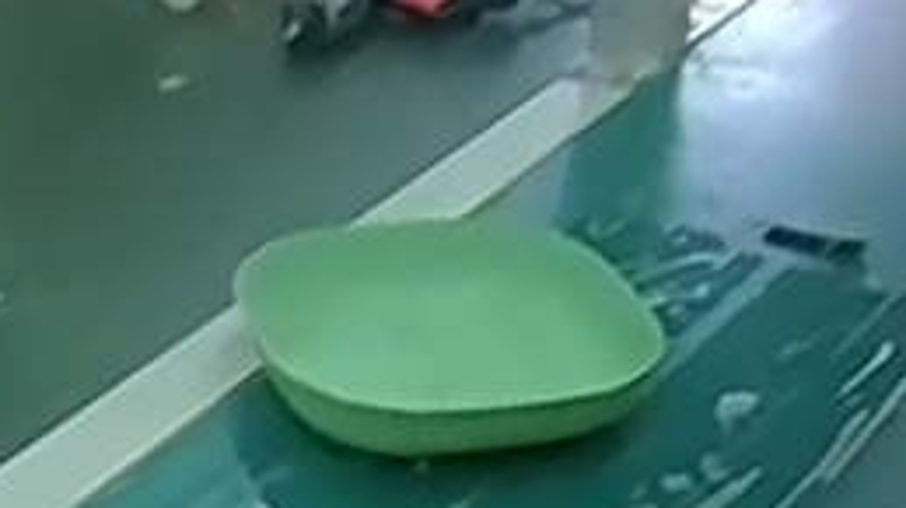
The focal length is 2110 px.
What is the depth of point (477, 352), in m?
0.750
